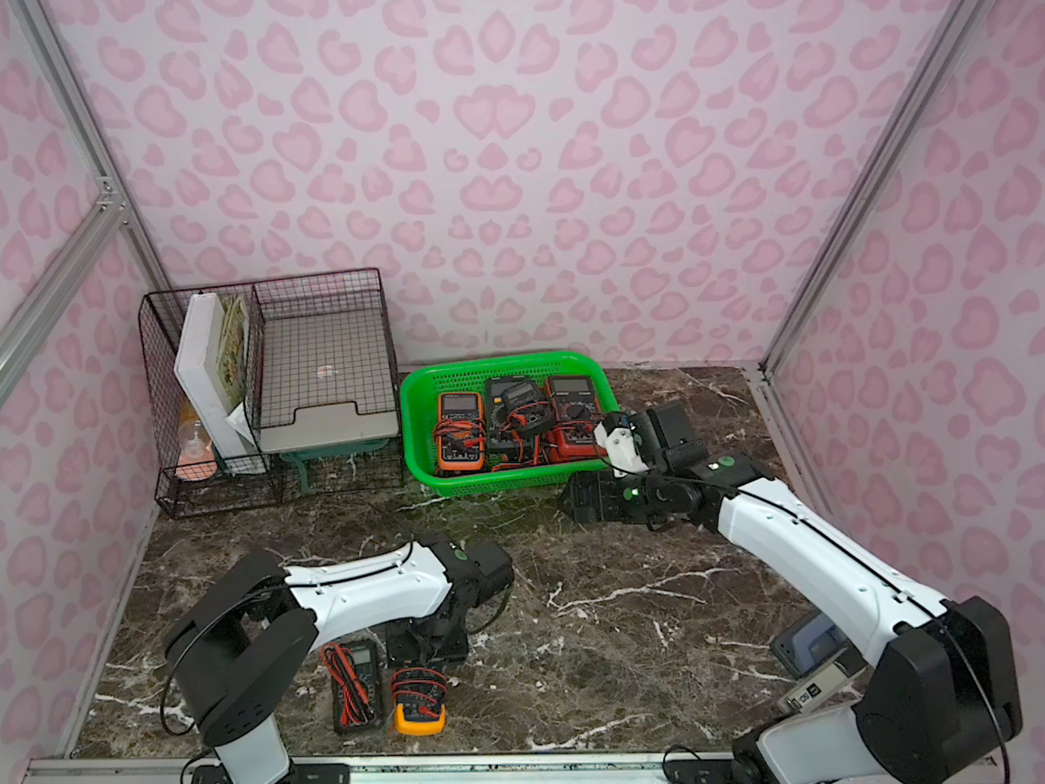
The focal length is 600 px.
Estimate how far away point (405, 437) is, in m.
1.00
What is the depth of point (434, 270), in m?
1.09
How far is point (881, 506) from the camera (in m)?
0.97
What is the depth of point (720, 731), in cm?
80.3
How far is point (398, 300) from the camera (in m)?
1.15
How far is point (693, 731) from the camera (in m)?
0.80
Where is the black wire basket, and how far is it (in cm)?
(233, 374), 97.6 cm
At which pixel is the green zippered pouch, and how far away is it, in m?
(328, 380), 0.934 m
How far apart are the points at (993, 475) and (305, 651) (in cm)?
88.3
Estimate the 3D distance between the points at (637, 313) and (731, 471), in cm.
63.6
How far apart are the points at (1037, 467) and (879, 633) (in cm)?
48.0
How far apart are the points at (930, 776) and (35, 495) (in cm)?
98.8
